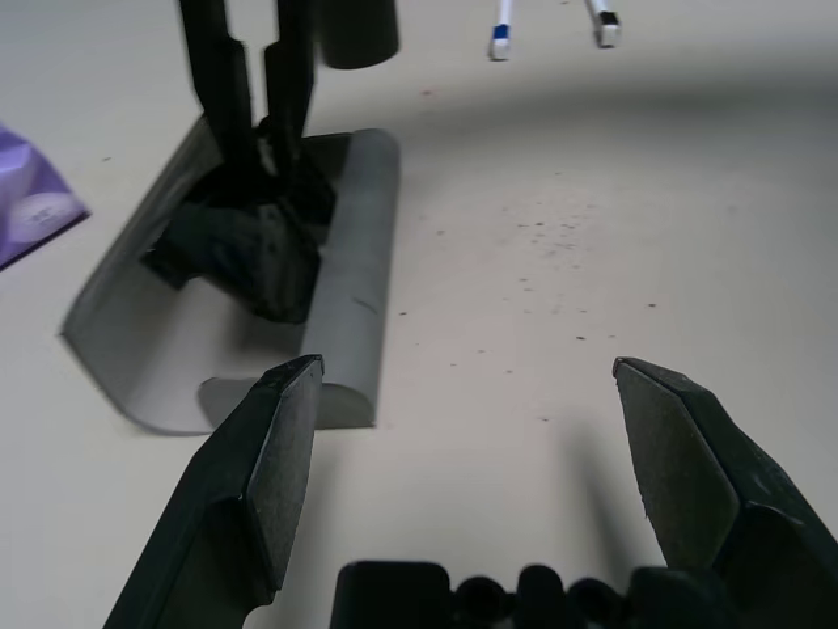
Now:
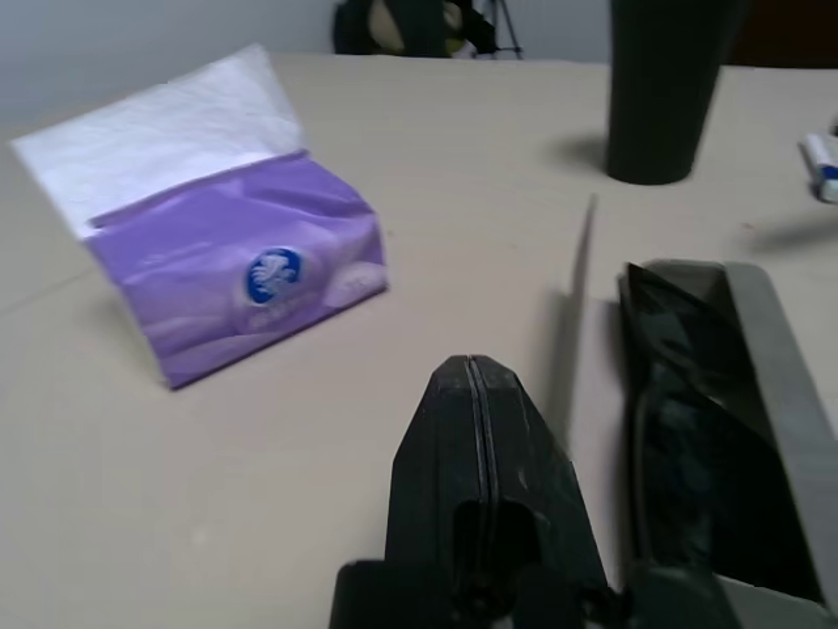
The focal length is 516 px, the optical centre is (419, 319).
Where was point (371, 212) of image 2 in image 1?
[25, 142]
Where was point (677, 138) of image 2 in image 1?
[364, 17]
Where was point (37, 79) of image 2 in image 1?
out of view
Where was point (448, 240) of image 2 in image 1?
[158, 156]
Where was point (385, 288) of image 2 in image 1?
[86, 215]
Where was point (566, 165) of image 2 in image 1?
hidden
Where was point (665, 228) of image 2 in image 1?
[357, 108]
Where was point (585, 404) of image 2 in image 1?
hidden
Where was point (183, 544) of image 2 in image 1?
out of view
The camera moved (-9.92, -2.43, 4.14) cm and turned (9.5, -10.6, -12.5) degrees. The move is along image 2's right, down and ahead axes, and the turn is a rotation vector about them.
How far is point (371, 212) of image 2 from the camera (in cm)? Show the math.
Same point in image 1: (25, 142)
Lens distortion: small
Without the rotation = (25, 142) rotated by (-9.5, 10.6, 12.5) degrees = (203, 187)
Disparity in x = 203 - 371 = -168 px
Pixels from centre = 203 - 419 = -216 px
Depth = (focal length · move right - pixels from centre · move ahead) / disparity = (516 · (-9.92) - (-216) · 4.14) / (-168) = (-5118.72 - (-894.24)) / (-168) = -4224.48 / (-168) = 25.1 cm
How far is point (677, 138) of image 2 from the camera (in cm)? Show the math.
Same point in image 1: (364, 17)
Lens distortion: small
Without the rotation = (364, 17) rotated by (-9.5, 10.6, 12.5) degrees = (513, 126)
Disparity in x = 513 - 677 = -164 px
Pixels from centre = 513 - 419 = 94 px
Depth = (focal length · move right - pixels from centre · move ahead) / disparity = (516 · (-9.92) - 94 · 4.14) / (-164) = (-5118.72 - 389.16) / (-164) = -5507.88 / (-164) = 33.6 cm
